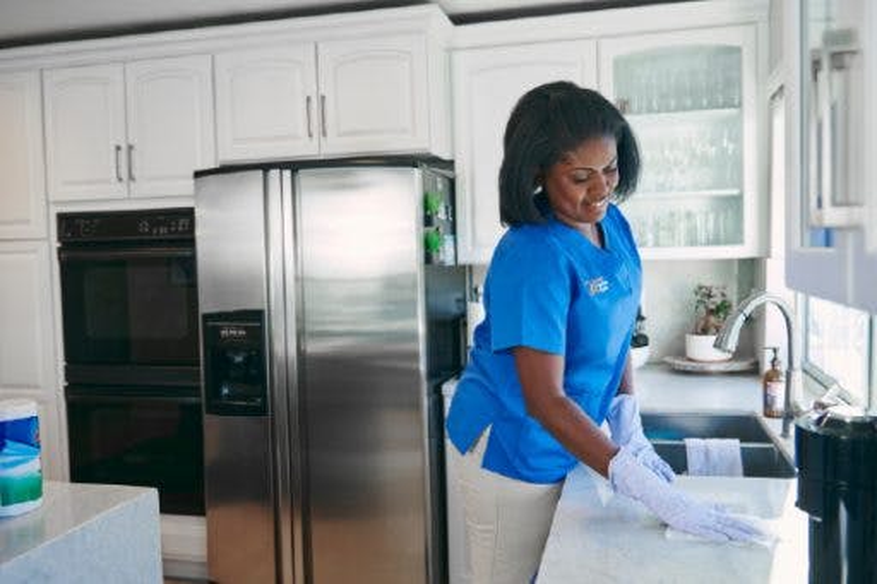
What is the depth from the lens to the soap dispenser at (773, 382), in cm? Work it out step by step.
Opposite edges: (774, 346), (773, 418)
Physical size parallel to the image plane ≈ 18.5 cm
Size in the image = √((774 − 773)² + (418 − 346)²) = 72 px
Focal length ≈ 810 px
Depth = focal length × physical size ÷ size in the image = 810 × 18.5 ÷ 72 = 208.1 cm
